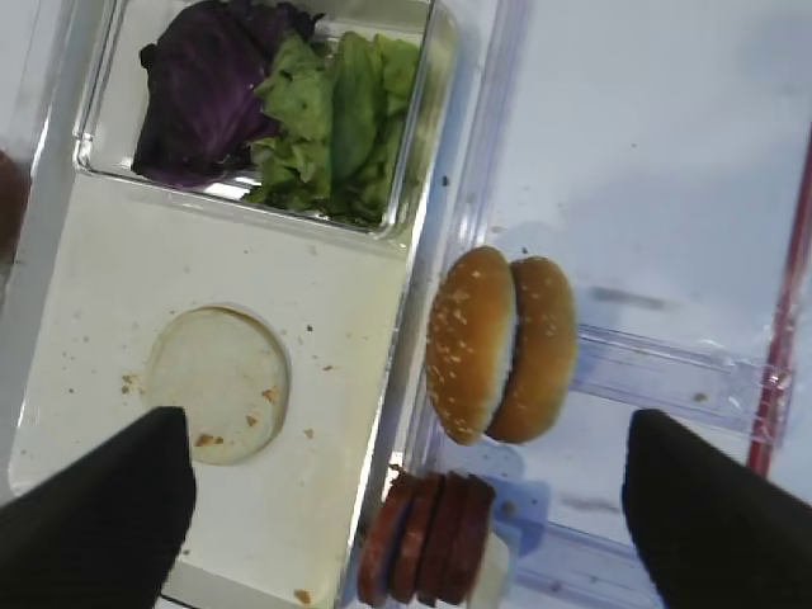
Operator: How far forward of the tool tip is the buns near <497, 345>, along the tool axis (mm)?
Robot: 129 mm in the pointing direction.
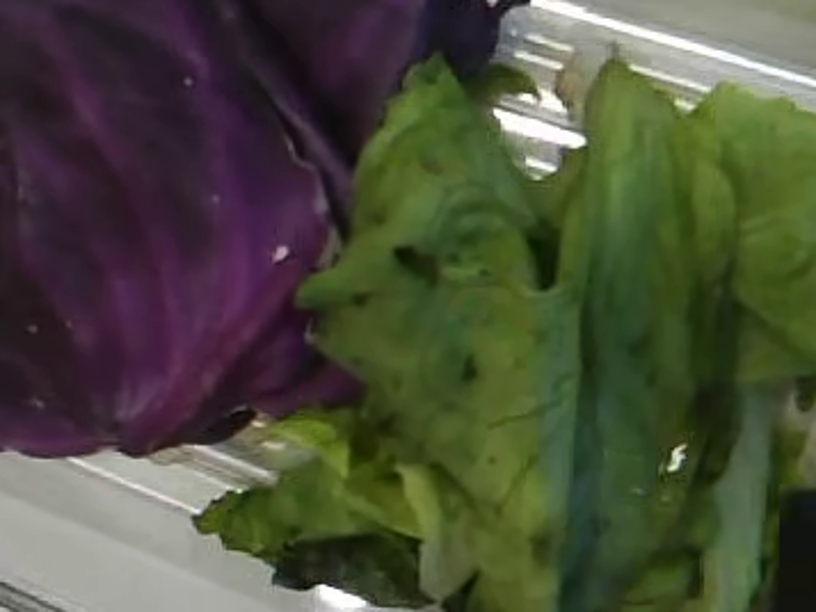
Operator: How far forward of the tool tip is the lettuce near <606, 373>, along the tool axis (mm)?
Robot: 60 mm in the pointing direction.
